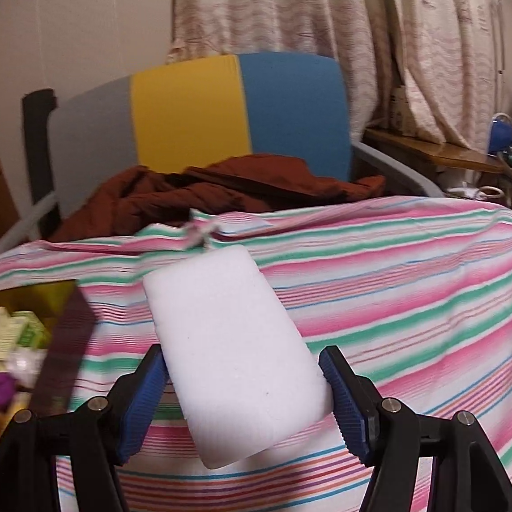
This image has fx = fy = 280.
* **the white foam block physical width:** 5.7 cm
